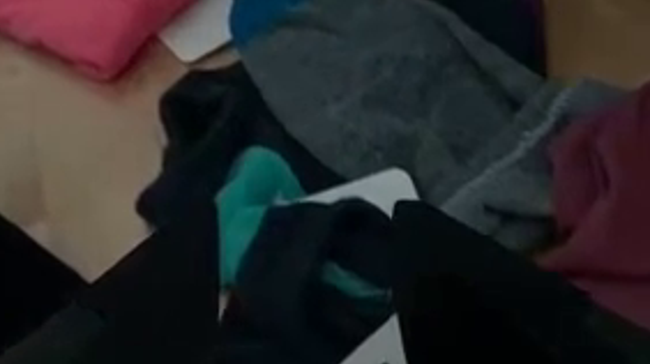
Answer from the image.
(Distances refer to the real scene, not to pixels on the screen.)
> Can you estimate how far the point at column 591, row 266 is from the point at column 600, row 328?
13 cm
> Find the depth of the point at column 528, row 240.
21 cm
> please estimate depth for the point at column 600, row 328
7 cm
